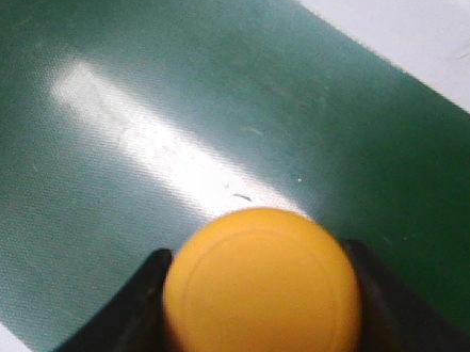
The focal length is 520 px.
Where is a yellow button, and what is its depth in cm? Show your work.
Location: (261, 294)
Edge pixels: (164, 309), (360, 309)
Apparent size = 360 - 164 = 196 px
Physical size: about 3.5 cm
Distance = focal length * physical size / apparent size = 520 * 3.5 / 196 = 9.3 cm
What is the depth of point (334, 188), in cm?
17.6
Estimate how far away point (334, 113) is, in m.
0.18
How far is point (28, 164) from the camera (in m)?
0.18
